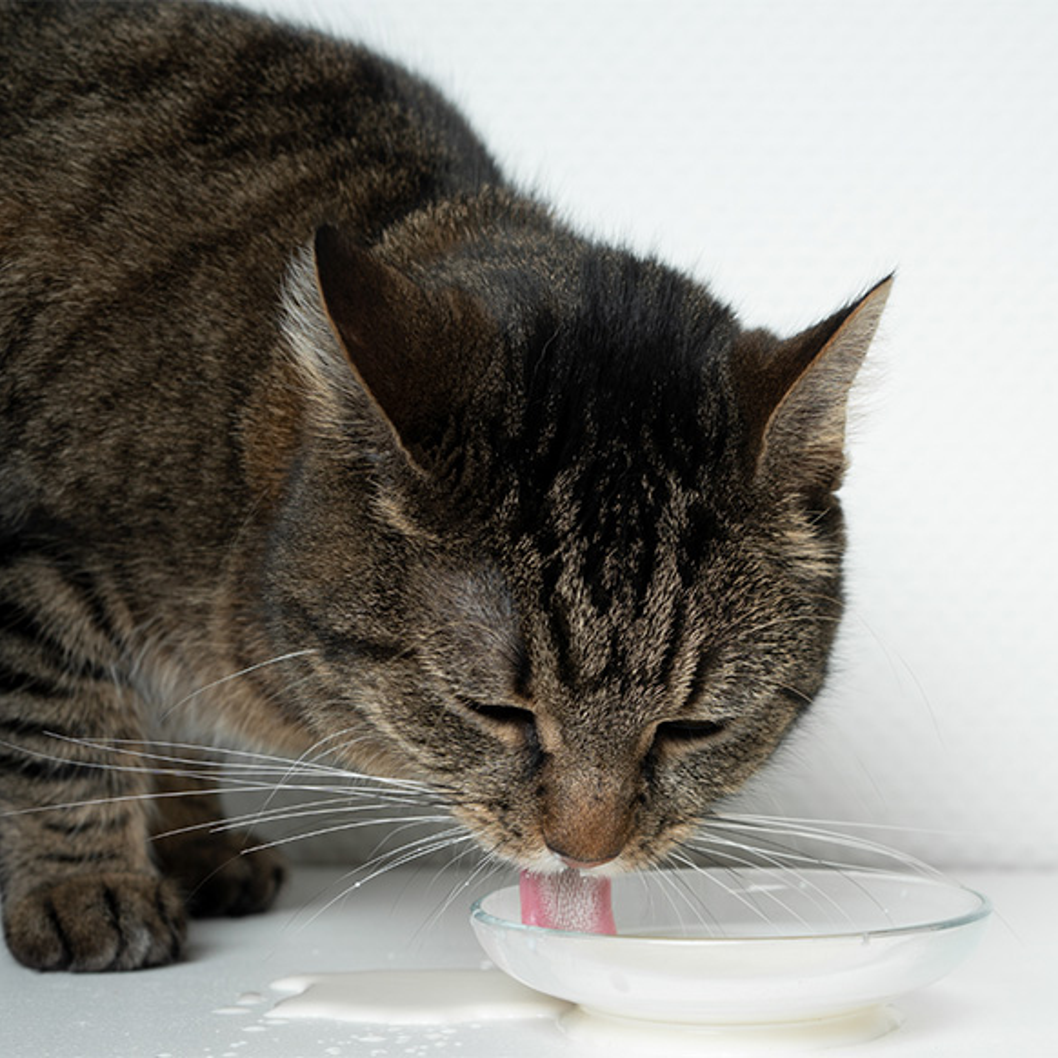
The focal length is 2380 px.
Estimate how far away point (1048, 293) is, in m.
0.765
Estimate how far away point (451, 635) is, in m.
0.534
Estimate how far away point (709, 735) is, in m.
0.556
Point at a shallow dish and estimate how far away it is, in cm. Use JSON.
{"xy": [746, 949], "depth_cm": 52.2}
